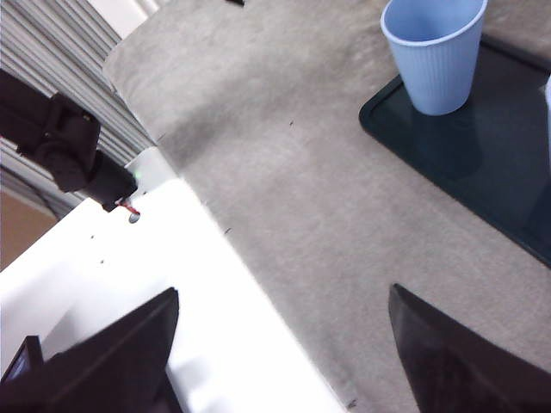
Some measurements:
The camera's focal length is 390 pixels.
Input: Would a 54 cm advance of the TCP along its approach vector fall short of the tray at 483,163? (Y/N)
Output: N
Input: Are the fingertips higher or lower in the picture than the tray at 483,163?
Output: lower
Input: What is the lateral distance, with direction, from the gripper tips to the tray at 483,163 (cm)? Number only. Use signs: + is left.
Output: -18.3
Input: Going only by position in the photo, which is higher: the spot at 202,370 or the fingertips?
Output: the fingertips
